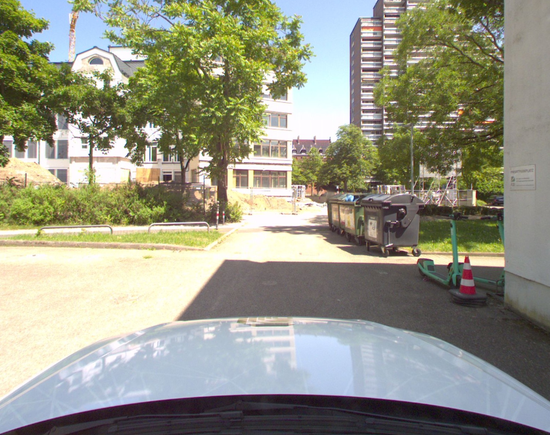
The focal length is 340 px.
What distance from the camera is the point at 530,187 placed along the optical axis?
158 inches

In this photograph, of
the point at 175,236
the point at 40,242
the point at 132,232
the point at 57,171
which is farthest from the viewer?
the point at 57,171

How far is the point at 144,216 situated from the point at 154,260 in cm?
719

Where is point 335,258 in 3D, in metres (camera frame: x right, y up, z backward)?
(1.40, -0.93, -8.10)

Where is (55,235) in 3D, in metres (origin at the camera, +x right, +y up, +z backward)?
(-7.79, -0.60, -11.82)

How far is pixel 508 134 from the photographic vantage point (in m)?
4.33

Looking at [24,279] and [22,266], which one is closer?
[24,279]

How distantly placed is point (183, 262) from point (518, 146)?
6.27 metres

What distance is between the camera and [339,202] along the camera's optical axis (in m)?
12.1

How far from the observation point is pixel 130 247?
27.7 ft

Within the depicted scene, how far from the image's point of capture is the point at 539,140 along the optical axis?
384cm

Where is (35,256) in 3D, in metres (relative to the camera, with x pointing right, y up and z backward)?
(-5.69, -0.90, -7.93)

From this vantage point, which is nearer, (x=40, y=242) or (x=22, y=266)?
(x=22, y=266)

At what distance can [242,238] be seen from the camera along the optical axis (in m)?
11.5

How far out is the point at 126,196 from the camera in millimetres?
14125

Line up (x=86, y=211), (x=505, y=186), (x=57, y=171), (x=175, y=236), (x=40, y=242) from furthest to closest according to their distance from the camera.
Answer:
(x=57, y=171)
(x=86, y=211)
(x=175, y=236)
(x=40, y=242)
(x=505, y=186)

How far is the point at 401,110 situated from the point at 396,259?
10513mm

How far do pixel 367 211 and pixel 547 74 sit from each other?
16.9 ft

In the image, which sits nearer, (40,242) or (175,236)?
(40,242)

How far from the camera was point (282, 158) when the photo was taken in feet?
155

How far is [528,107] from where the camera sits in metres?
3.96

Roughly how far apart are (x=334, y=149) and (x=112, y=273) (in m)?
52.6

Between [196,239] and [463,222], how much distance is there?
7244 millimetres
